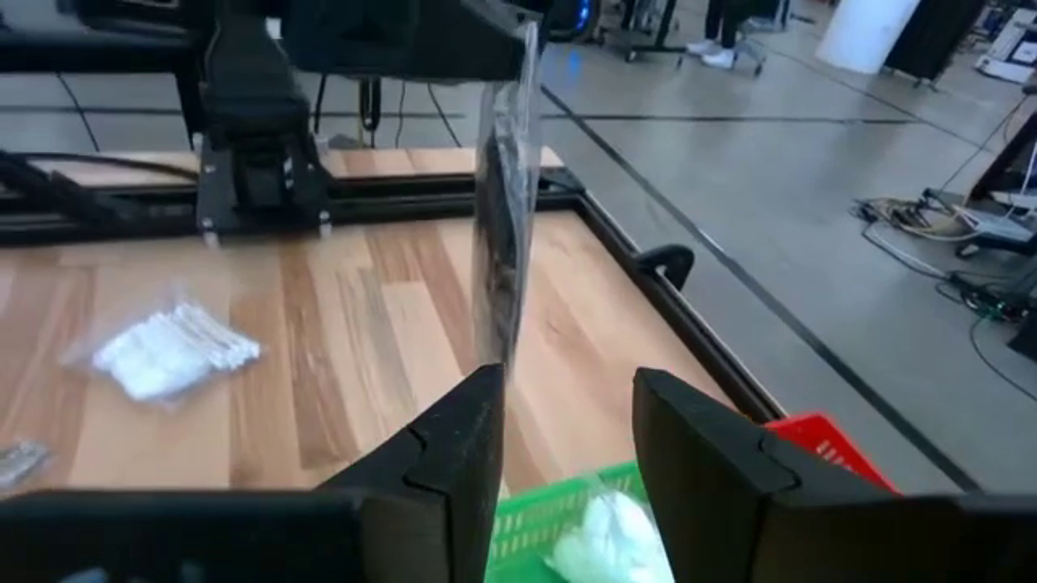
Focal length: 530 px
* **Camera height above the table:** 34.2 centimetres
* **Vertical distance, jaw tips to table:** 26.1 centimetres
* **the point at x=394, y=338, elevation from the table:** 0.0 centimetres
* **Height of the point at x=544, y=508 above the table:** 4.4 centimetres
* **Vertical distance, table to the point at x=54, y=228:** 1.5 centimetres
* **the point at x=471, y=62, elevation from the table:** 29.3 centimetres
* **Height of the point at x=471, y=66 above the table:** 29.2 centimetres
